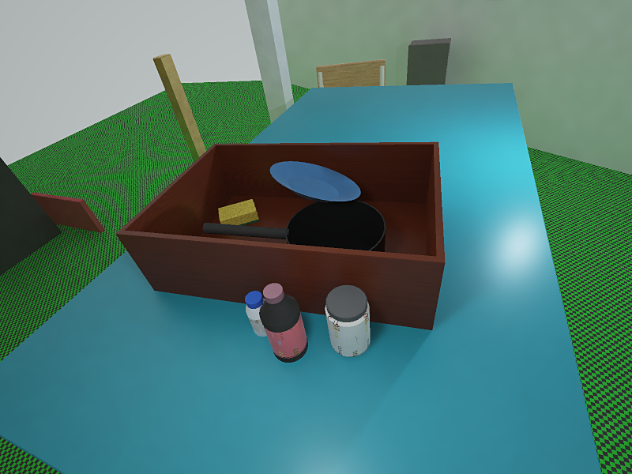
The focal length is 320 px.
Give the depth of the plate near 314,182 relative to the camera. In mm, please. Digits only. 757
Which object lies further away from the lens, the sponge near 238,213 or the jar near 348,320? sponge
Range to the bottle near 283,324, in mm? Digits only. 488
How far away does the surface at 266,178 sit from the point where this was shot, in mm? Digits only. 931
If I'm looking through this camera, how far away is the surface at 260,333, in mm? Digits only. 598
What depth does the camera see the surface at 231,181 at, in mm? Digits only. 970
